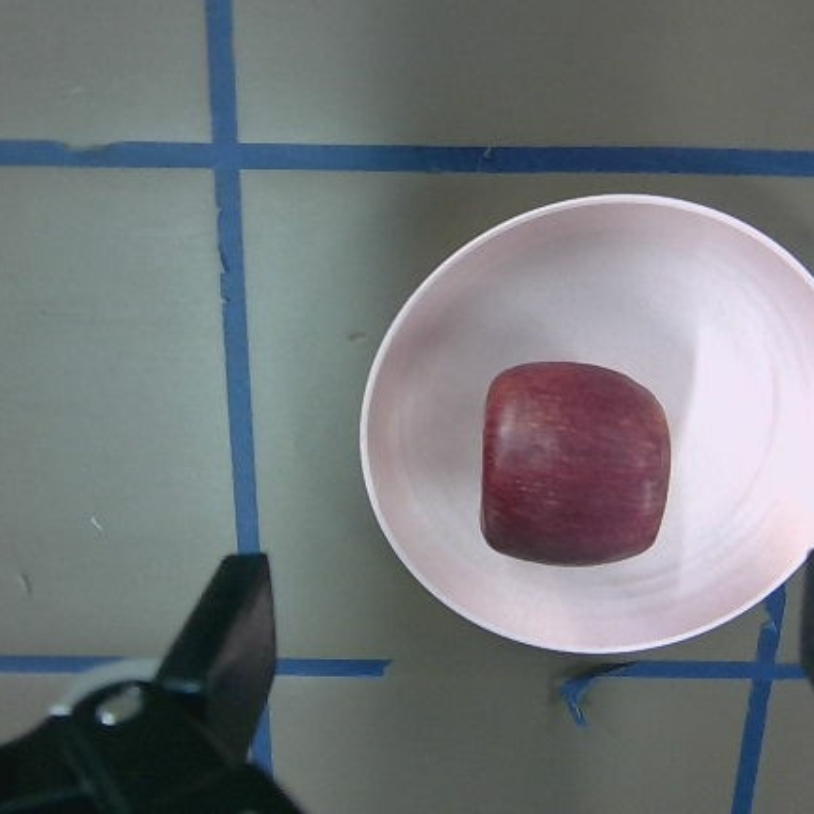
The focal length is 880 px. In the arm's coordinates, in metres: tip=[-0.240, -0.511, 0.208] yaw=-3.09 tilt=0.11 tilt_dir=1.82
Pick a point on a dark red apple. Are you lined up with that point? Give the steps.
Dark red apple: at (575, 447)
Spot straight below the gripper: (500, 303)
Error right in the image ≈ 0.023 m
Error up in the image ≈ -0.033 m
Image right, in the arm's axes = (cos(yaw), sin(yaw)) = (cos(-3.09), sin(-3.09)) = (-0.999, -0.052)
Image up, in the arm's axes = (-sin(yaw), cos(yaw)) = (0.052, -0.999)
Move = error right * image right + error up * image up = 0.023 * (-0.999, -0.052) + (-0.033) * (0.052, -0.999) = (-0.025, 0.032) m
Goal = tip + move = (-0.240, -0.511) + (-0.025, 0.032) = (-0.265, -0.479) m
Distance to move = sqrt((-0.025)^2 + 0.032^2) = 0.041 m
Lined up (within 0.02 m)? 0.041 >= 0.02, so no
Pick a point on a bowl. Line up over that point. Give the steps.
Bowl: at (664, 291)
Spot straight below the gripper: (500, 303)
Error right in the image ≈ 0.065 m
Error up in the image ≈ 0.004 m
Image right, in the arm's axes = (cos(yaw), sin(yaw)) = (cos(-3.09), sin(-3.09)) = (-0.999, -0.052)
Image up, in the arm's axes = (-sin(yaw), cos(yaw)) = (0.052, -0.999)
Move = error right * image right + error up * image up = 0.065 * (-0.999, -0.052) + 0.004 * (0.052, -0.999) = (-0.065, -0.007) m
Goal = tip + move = (-0.240, -0.511) + (-0.065, -0.007) = (-0.305, -0.518) m
Distance to move = sqrt((-0.065)^2 + (-0.007)^2) = 0.065 m
Lined up before the move (within 0.02 m)? 0.065 >= 0.02, so no
